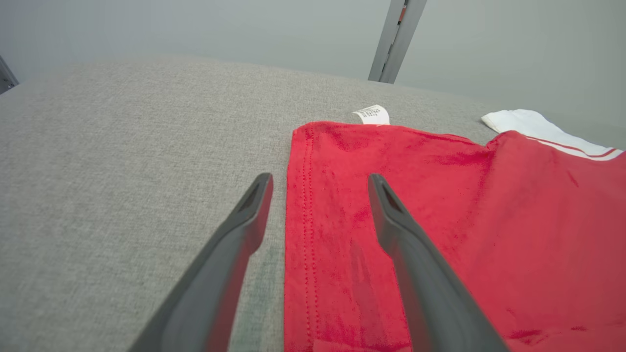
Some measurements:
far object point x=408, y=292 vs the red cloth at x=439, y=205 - the red cloth at x=439, y=205
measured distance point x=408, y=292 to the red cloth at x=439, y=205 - 0.129 meters
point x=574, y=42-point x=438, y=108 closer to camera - point x=438, y=108
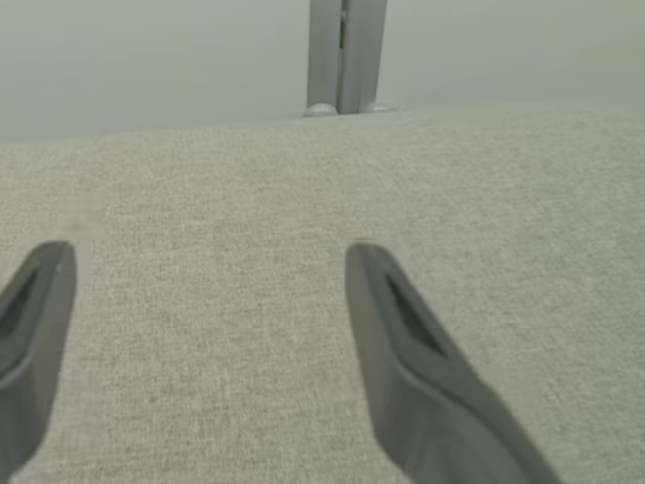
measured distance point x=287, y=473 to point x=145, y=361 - 0.063 meters
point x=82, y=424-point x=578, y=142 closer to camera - point x=82, y=424
